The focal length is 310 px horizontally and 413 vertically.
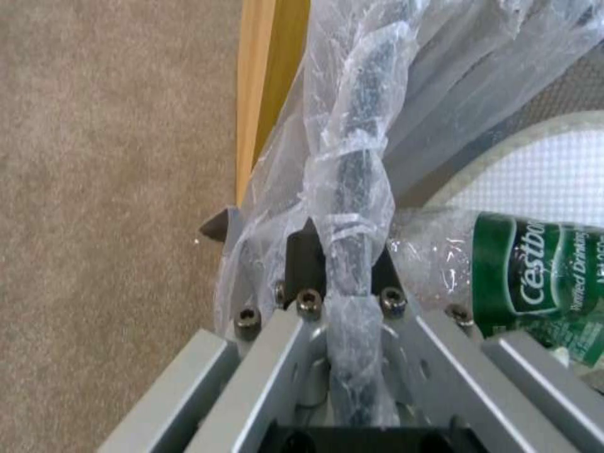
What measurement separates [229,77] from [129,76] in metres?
0.168

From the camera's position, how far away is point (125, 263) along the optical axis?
38.4cm

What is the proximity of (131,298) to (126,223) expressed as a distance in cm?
8.3

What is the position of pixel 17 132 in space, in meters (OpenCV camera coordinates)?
(-0.388, -0.099, 0.417)

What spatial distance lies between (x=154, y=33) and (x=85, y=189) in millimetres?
290

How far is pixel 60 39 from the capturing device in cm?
50.9

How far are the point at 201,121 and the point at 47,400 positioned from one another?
34.9 centimetres

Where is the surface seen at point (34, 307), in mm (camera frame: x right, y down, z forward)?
(-295, 66, 338)

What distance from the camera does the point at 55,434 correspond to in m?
0.300

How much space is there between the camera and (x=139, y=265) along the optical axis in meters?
0.390

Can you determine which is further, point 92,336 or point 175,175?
point 175,175

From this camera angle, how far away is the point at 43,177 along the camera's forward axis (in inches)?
15.74

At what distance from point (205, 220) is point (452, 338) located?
403 mm

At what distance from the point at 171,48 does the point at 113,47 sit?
3.75 inches

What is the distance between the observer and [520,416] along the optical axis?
6.2 centimetres

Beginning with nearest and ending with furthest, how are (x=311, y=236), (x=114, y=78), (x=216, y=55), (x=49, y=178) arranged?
1. (x=311, y=236)
2. (x=49, y=178)
3. (x=114, y=78)
4. (x=216, y=55)

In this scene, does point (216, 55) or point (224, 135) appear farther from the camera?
point (216, 55)

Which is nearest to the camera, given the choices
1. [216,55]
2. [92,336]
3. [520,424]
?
[520,424]

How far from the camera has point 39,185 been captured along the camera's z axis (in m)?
0.394

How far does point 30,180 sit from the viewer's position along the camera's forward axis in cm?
39.3

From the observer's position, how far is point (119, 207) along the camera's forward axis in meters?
0.413

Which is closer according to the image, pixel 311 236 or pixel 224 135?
pixel 311 236

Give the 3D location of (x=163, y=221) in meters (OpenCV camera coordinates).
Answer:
(-0.190, -0.008, 0.424)
